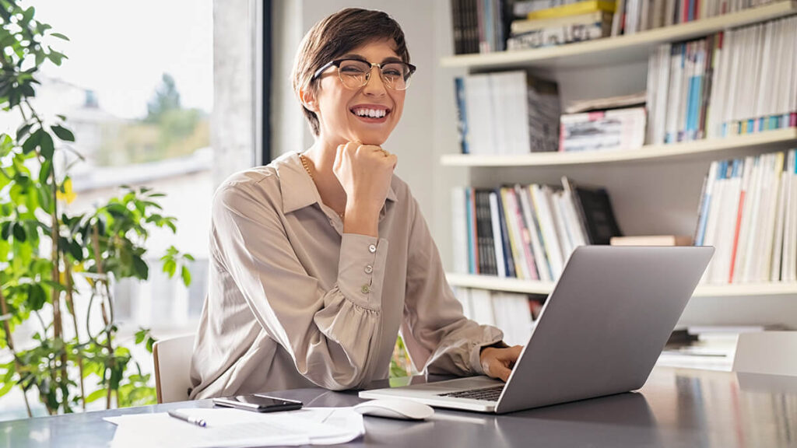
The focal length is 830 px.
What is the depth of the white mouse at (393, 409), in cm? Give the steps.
Edges: (352, 407), (434, 413)
Real span parallel to the image plane ≈ 9.5 cm
Span in pixels = √((434 − 352)² + (413 − 407)²) = 82 px
Depth = focal length × real span ÷ span in pixels = 830 × 9.5 ÷ 82 = 96.2 cm
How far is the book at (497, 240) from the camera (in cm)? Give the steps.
Edges: (492, 192), (502, 277)
Real span parallel to the image plane ≈ 28.6 cm
Span in pixels = √((502 − 492)² + (277 − 192)²) = 86 px
Depth = focal length × real span ÷ span in pixels = 830 × 28.6 ÷ 86 = 276.0 cm
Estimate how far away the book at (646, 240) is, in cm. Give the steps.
Edges: (610, 240), (692, 240)
Real span parallel to the image plane ≈ 24.4 cm
Span in pixels = 692 − 610 = 82 px
Depth = focal length × real span ÷ span in pixels = 830 × 24.4 ÷ 82 = 247.0 cm
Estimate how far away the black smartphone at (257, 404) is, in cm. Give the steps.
Edges: (217, 398), (300, 408)
Real span parallel to the image plane ≈ 10.4 cm
Span in pixels = √((300 − 217)² + (408 − 398)²) = 84 px
Depth = focal length × real span ÷ span in pixels = 830 × 10.4 ÷ 84 = 102.8 cm
